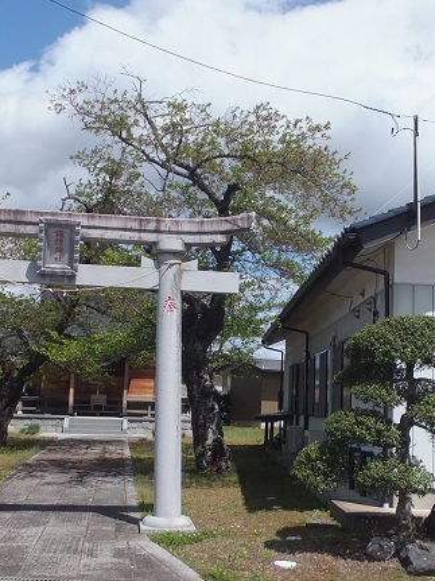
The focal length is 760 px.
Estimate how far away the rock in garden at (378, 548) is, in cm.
766.4
